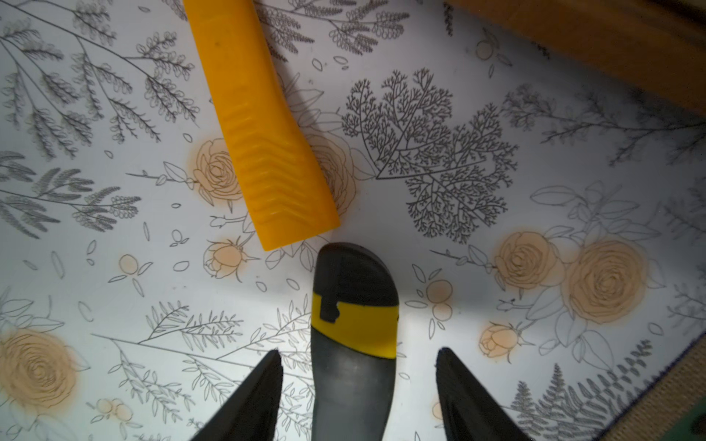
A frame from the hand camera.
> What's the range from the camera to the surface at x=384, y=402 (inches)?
4.3
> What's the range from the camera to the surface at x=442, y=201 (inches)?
4.4
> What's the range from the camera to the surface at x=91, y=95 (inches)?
4.3
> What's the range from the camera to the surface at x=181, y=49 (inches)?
4.2
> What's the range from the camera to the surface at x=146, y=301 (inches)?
4.8
